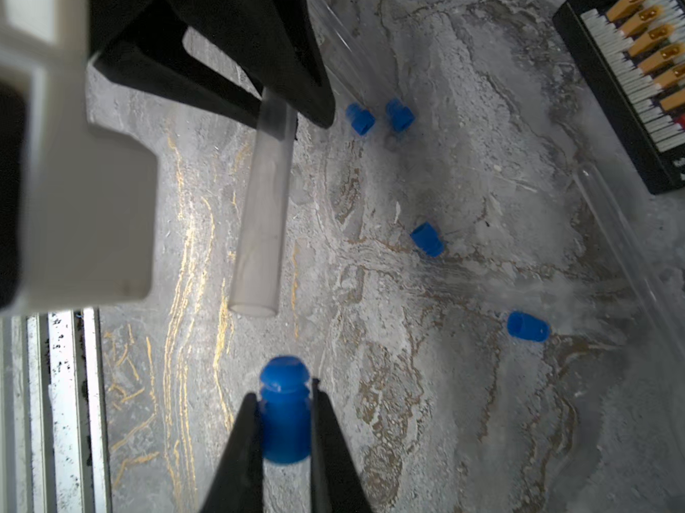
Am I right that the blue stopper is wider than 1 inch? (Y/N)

N.

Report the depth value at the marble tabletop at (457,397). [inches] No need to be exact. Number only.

9

